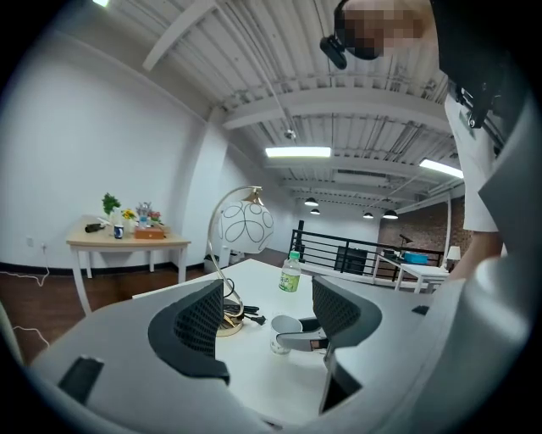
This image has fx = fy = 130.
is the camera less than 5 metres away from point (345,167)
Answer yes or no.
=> yes
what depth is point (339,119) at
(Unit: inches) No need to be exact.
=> 71 inches
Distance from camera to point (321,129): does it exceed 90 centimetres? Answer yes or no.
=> yes
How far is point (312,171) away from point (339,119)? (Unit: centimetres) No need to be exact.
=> 255 centimetres
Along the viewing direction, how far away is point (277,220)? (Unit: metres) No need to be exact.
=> 5.96 metres
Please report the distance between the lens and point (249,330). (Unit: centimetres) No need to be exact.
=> 31 centimetres
